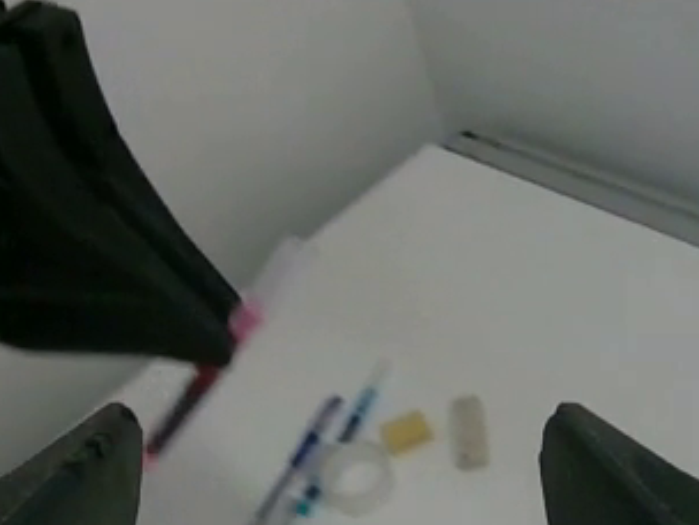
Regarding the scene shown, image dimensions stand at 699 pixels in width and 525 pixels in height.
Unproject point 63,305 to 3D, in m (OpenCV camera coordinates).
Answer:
(-0.092, 0.014, 0.289)

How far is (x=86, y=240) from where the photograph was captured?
0.883ft

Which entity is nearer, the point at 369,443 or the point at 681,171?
the point at 369,443

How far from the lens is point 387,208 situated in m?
0.855

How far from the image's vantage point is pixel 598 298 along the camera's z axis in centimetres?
68.5

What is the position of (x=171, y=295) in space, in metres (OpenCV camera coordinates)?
(-0.056, 0.010, 0.283)

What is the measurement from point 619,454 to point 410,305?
0.632 metres

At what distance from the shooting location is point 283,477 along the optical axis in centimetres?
65.2

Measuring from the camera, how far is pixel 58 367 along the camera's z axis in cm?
84.9

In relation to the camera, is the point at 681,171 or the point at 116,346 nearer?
the point at 116,346

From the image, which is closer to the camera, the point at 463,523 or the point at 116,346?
the point at 116,346

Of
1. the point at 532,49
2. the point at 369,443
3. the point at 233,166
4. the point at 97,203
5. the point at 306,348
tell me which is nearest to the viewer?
the point at 97,203

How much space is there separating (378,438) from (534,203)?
0.266 m

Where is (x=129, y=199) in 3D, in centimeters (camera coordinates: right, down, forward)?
(-7.0, -2.0, 28.8)

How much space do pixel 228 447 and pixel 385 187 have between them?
0.311 metres

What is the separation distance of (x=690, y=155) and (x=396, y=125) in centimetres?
34.9

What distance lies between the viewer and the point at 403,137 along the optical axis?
1015 mm

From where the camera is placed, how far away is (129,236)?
0.924ft

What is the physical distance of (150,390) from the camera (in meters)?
0.771

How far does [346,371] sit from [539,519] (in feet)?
0.676

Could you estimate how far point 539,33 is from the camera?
31.99 inches

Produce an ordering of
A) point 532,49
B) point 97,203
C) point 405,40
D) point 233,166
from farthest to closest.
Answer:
point 405,40
point 233,166
point 532,49
point 97,203

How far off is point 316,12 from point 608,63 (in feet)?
0.947
